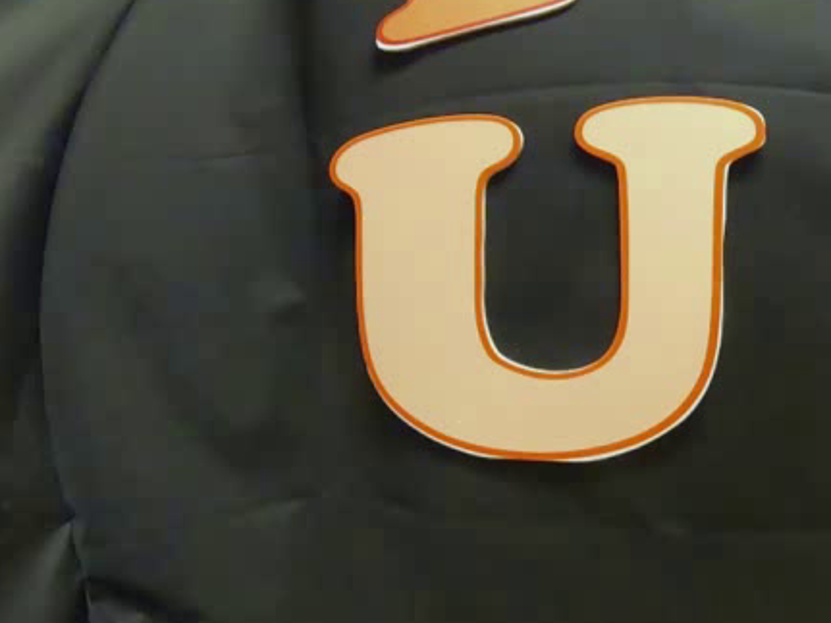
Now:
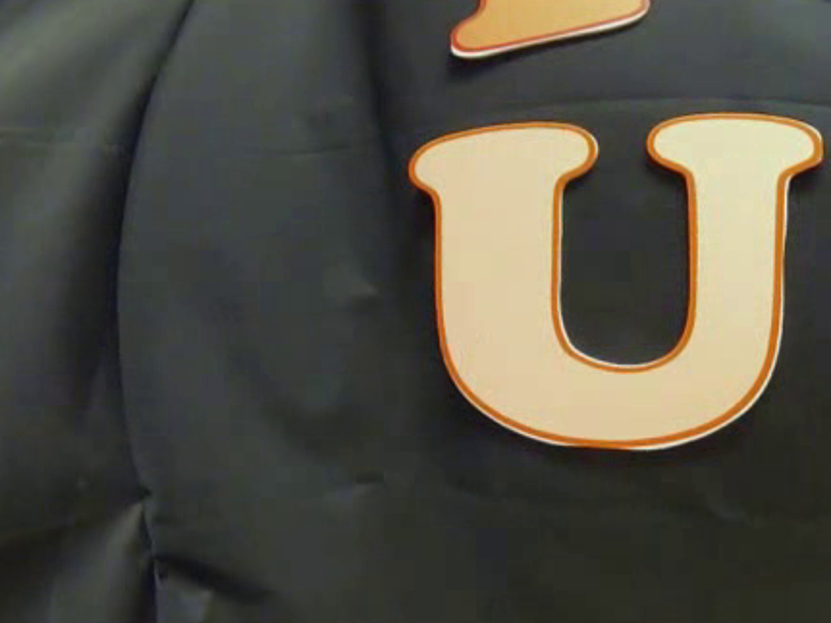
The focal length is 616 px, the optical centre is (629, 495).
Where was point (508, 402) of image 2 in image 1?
[433, 412]
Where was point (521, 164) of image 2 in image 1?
[443, 159]
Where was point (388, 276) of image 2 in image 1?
[314, 282]
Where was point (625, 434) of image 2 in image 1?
[557, 445]
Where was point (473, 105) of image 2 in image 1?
[399, 99]
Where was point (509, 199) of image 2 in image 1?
[431, 196]
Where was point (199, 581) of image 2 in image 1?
[131, 604]
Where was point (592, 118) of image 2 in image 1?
[520, 108]
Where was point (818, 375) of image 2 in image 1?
[765, 377]
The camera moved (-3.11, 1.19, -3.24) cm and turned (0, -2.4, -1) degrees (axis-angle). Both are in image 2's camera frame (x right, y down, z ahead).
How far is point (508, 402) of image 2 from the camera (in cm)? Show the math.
Match in image 1: (433, 412)
Lens distortion: too large to triangulate
Estimated depth ~ 49.8 cm
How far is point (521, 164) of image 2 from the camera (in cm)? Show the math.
Match in image 1: (443, 159)
Lens distortion: too large to triangulate
Estimated depth ~ 42.8 cm
